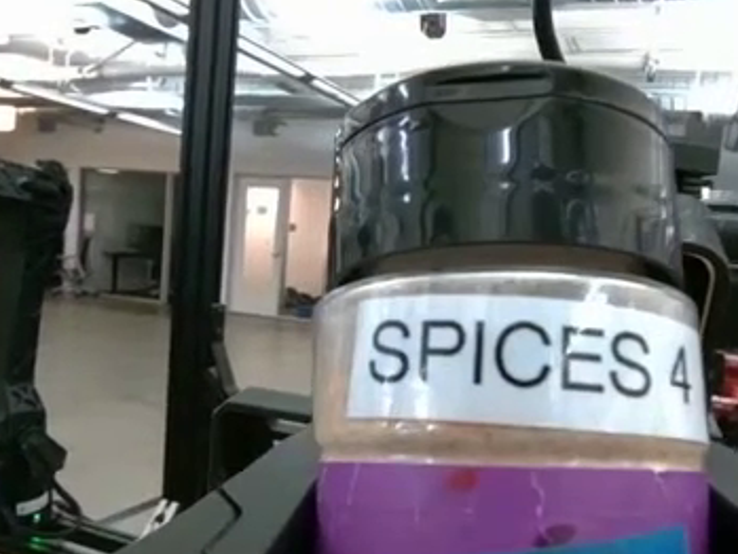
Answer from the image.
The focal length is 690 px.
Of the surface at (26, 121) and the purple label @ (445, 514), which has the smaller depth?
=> The purple label @ (445, 514)
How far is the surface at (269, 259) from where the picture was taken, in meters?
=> Around 5.63 m
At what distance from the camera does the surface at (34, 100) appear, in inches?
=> Around 219 in
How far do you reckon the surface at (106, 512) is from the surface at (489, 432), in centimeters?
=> Around 312 cm
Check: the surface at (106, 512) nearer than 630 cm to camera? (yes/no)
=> Yes
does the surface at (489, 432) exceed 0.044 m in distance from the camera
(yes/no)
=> Yes
